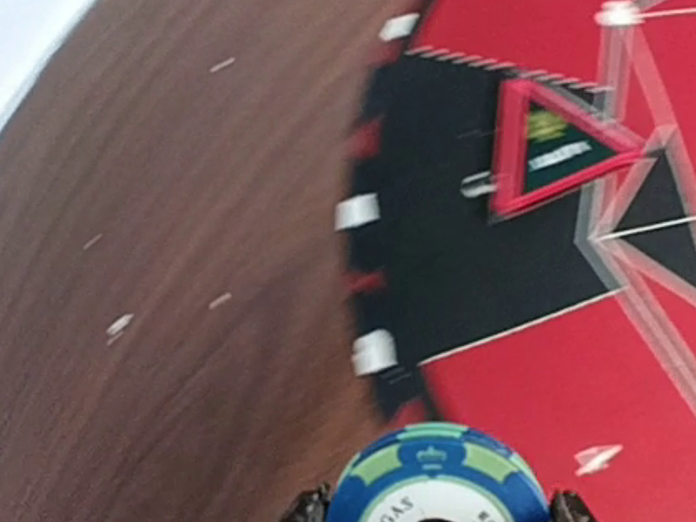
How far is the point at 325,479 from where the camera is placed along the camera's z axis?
8.08 inches

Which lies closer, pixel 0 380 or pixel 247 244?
pixel 247 244

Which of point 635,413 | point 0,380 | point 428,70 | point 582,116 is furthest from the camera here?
point 0,380

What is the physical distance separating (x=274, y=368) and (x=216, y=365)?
0.088 ft

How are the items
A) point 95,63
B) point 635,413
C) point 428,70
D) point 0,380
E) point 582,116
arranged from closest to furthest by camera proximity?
point 635,413 → point 582,116 → point 428,70 → point 0,380 → point 95,63

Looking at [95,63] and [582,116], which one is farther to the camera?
[95,63]

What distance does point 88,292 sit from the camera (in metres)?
0.259

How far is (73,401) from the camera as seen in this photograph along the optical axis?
246 millimetres

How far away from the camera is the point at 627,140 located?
20.4cm

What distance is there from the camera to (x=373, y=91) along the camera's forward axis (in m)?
0.242

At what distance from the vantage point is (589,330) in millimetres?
192

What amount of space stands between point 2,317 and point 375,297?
0.697ft

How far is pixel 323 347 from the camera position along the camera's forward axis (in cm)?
22.0

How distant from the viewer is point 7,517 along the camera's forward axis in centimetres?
24.1

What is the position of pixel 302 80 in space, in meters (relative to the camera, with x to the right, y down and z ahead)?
(-0.023, -0.086, 0.257)

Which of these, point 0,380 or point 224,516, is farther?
point 0,380

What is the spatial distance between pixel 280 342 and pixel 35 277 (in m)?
0.151

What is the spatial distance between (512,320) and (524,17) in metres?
0.142

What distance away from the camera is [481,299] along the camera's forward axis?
0.206 meters

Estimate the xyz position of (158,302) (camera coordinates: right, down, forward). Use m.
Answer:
(-0.087, 0.019, 0.246)

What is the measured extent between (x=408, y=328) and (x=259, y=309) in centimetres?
6.4

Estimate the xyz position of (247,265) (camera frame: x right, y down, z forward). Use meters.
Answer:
(-0.043, 0.002, 0.238)

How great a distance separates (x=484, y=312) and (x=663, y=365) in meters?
0.071
